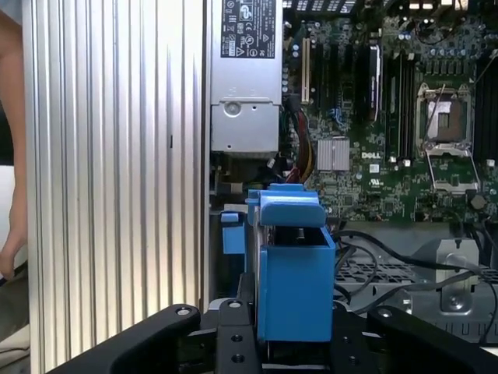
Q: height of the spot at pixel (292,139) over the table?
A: 2.1 cm
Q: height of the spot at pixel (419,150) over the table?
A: 1.9 cm
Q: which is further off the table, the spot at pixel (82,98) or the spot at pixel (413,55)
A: the spot at pixel (413,55)
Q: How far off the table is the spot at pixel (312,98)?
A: 2.0 cm
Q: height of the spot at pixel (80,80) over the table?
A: 0.0 cm
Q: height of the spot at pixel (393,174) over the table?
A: 1.6 cm
